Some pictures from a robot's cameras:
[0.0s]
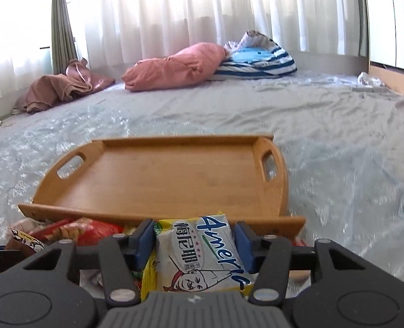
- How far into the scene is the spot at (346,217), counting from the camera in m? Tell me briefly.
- Its depth is about 0.250 meters.
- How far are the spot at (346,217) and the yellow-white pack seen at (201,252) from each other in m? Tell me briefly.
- About 0.214 meters apart.
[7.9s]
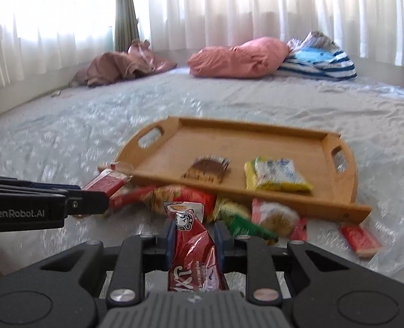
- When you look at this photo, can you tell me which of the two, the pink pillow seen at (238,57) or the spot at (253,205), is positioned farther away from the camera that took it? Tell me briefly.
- My answer is the pink pillow seen at (238,57).
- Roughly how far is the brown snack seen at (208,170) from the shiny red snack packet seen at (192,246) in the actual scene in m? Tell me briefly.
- Looks like 0.223 meters.
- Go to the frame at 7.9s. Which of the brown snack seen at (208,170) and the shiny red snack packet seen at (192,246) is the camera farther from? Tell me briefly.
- the brown snack
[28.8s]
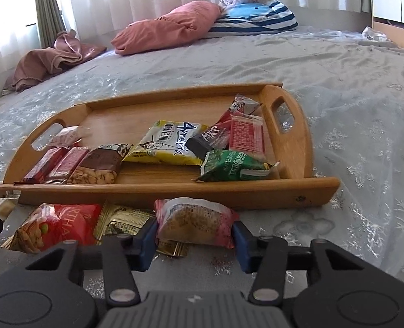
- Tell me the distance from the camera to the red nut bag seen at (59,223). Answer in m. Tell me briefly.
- Depth: 0.154 meters.
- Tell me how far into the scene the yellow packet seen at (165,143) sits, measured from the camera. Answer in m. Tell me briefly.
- Estimated at 0.252 meters.
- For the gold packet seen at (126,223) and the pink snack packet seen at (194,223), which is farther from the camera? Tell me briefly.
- I'd go with the gold packet.
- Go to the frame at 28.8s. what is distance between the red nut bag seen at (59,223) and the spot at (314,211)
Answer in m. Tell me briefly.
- Roughly 0.194 meters.
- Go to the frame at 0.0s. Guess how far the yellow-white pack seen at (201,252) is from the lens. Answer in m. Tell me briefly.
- The yellow-white pack seen at (201,252) sits about 0.123 meters away.
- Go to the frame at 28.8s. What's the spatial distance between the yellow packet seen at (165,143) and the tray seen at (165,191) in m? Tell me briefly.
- Around 0.078 meters.
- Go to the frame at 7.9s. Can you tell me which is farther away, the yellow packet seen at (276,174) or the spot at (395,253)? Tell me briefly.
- Probably the yellow packet seen at (276,174).
